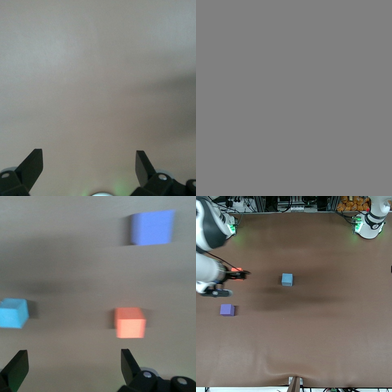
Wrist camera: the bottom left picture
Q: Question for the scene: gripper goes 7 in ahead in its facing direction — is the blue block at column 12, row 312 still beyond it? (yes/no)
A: yes
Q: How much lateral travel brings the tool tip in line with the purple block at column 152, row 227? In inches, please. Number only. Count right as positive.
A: 5.6
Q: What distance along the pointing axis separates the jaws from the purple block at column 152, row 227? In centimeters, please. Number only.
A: 15.8
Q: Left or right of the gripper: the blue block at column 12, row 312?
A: left
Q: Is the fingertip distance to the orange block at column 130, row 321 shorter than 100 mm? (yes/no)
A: no
